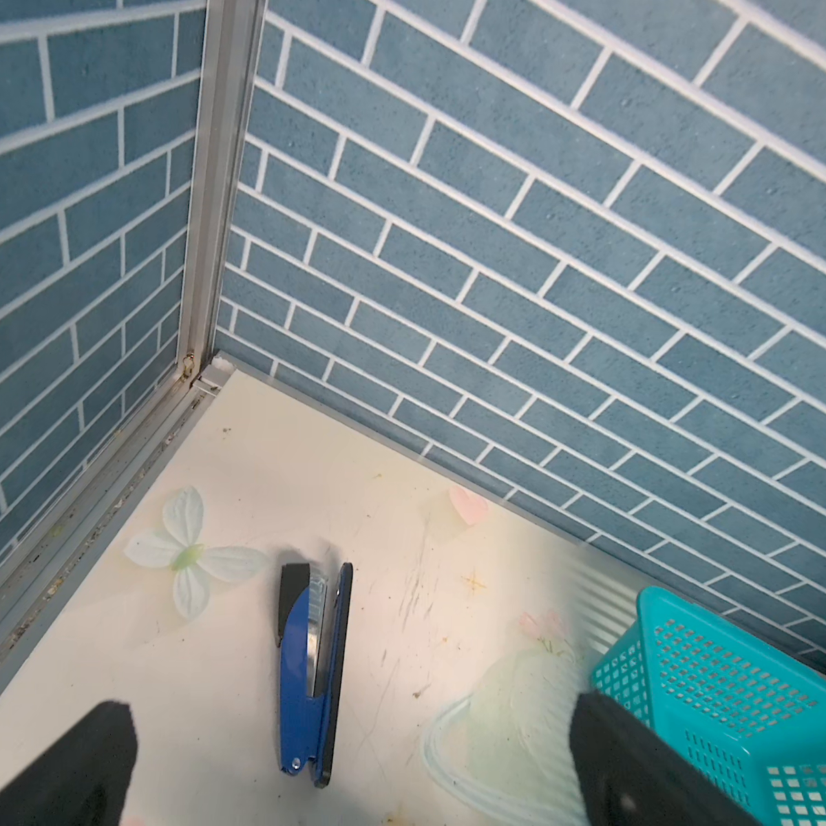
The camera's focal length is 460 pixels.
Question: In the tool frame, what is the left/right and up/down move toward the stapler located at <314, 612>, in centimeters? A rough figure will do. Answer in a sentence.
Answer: It's 3 centimeters to the left and 20 centimeters down in the gripper's frame.

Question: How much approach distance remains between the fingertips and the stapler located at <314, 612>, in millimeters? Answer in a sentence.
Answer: The fingertips would come level with the stapler located at <314, 612> after a forward move of 223 millimeters.

